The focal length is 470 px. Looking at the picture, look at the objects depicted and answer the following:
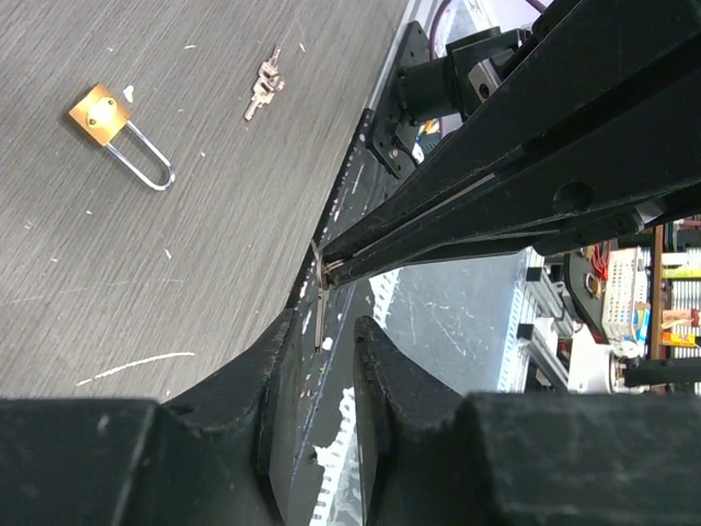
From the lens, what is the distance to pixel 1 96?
0.796 feet

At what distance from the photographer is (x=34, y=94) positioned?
0.255 metres

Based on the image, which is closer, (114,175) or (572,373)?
(114,175)

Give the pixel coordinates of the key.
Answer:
(320, 319)

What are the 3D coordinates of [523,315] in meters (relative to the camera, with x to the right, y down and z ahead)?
(0.307, 0.093, 0.856)

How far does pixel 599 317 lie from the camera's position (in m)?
1.431

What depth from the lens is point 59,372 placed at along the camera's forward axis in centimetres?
26.1

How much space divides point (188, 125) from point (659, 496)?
34.9 centimetres

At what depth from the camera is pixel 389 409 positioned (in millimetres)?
73

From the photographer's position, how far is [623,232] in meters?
0.150

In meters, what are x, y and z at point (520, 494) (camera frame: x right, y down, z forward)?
(0.011, 0.015, 0.031)

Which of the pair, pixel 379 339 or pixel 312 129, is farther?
pixel 312 129

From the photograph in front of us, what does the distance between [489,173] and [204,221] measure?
0.254m

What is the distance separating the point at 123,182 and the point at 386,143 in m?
0.297

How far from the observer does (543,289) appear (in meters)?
0.895

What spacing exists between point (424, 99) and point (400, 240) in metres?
0.419

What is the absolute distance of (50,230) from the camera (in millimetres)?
260

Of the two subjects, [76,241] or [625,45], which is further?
[76,241]
